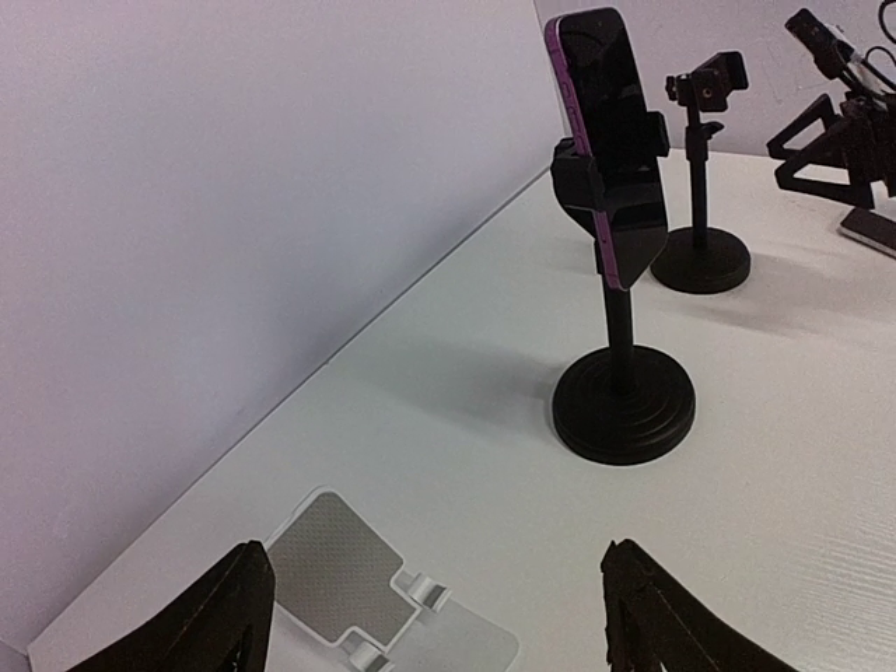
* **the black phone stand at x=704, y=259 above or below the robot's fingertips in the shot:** Above
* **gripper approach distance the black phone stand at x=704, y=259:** 35.5 cm
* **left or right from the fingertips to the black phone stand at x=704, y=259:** Right
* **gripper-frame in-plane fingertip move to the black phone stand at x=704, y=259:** 27.3 cm right, 3.3 cm down
